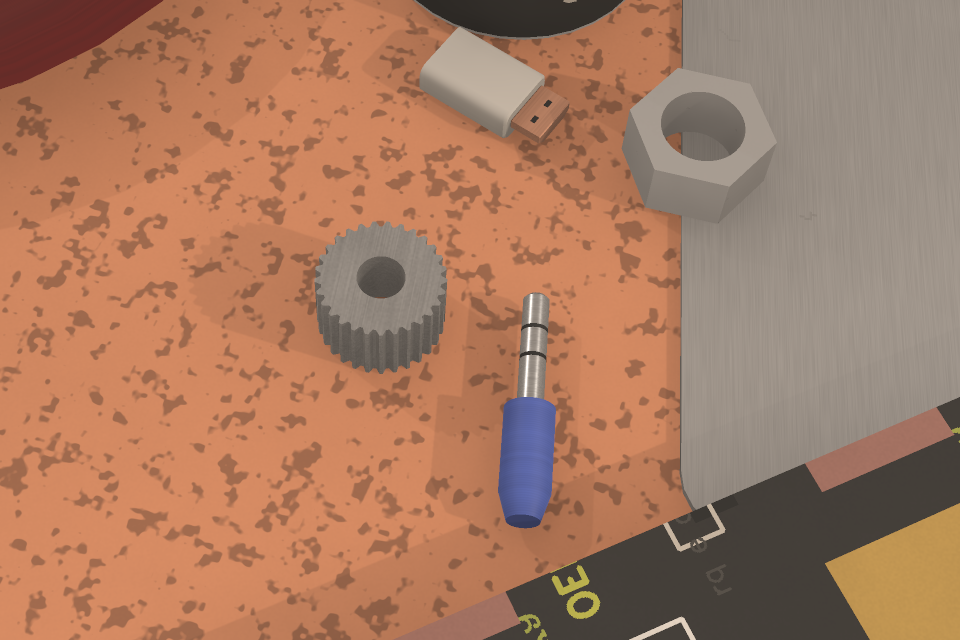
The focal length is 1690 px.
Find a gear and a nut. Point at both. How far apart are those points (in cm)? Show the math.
Gear: at (380, 275), depth ~ 40.1 cm
Nut: at (710, 117), depth ~ 42.9 cm
Gap across the image ~ 9.2 cm
Depth gap = 42.9 - 40.1 = 2.8 cm
Distance = sqrt(gap across the image**2 + depth gap**2) = sqrt(9.2**2 + 2.8**2) = 9.6 cm
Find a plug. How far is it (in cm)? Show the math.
Location: (528, 425)
Opposite edges: (504, 408), (555, 411)
Size in the image = sqrt((555 - 504)**2 + (411 - 408)**2) = 51 px
Real size ~ 1.2 cm
Depth = focal length * real size / size in the image = 1690 * 1.2 / 51 = 39.8 cm
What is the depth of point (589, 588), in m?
0.352
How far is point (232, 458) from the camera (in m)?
0.387
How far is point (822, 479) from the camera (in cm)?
36.7
